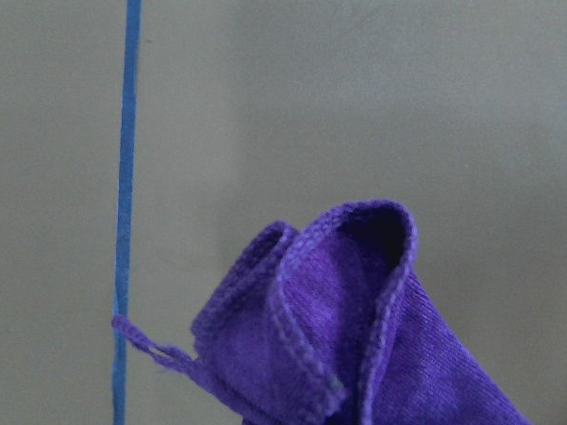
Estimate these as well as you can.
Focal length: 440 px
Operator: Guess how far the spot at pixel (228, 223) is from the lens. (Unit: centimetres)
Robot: 27.8 cm.
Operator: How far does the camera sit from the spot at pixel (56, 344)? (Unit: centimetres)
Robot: 29.5 cm.
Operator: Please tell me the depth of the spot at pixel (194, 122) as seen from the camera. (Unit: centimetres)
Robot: 28.0 cm.
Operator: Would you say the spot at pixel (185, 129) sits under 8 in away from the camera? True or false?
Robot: False.
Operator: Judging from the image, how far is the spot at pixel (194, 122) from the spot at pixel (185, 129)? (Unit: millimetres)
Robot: 8 mm.
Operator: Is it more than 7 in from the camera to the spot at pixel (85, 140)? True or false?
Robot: True.
